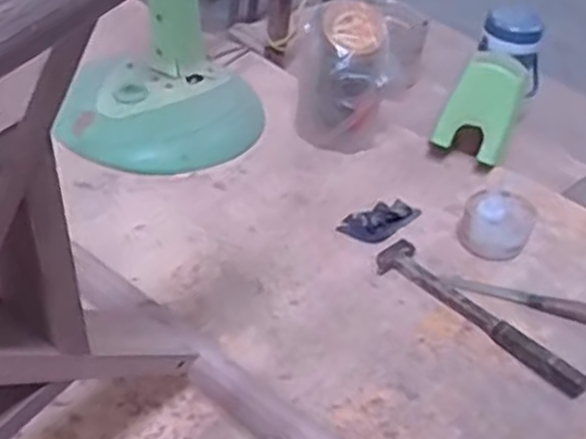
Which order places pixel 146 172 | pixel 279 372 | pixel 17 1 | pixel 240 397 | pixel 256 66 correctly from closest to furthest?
pixel 17 1 → pixel 240 397 → pixel 279 372 → pixel 146 172 → pixel 256 66

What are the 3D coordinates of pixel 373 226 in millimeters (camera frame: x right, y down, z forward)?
(105, 10, 953)

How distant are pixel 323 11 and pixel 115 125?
32.9 centimetres

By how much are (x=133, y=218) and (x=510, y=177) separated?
1.755 ft

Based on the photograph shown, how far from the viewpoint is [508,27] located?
130.0 cm

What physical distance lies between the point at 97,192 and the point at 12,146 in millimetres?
618

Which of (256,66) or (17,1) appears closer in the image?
(17,1)

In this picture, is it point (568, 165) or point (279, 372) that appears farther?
point (568, 165)

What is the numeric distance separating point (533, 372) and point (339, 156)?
435mm

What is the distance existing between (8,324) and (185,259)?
0.418 m

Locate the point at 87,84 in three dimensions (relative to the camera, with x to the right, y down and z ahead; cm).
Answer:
(-29.7, -19.5, 106.0)

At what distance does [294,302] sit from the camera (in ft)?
2.763

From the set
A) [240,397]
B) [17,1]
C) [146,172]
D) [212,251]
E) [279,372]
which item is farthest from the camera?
[146,172]

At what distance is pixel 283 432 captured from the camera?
643 mm

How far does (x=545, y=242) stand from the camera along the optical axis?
978mm

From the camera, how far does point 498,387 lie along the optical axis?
0.781 m

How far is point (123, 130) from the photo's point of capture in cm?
101.2

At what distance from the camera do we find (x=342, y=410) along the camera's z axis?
72.2cm

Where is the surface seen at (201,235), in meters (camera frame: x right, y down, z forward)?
(-0.114, 0.020, 0.906)

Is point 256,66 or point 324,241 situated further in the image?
point 256,66

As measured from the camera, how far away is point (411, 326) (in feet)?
2.719

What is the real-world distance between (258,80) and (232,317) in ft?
1.845

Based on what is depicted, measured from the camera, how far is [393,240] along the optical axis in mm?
933
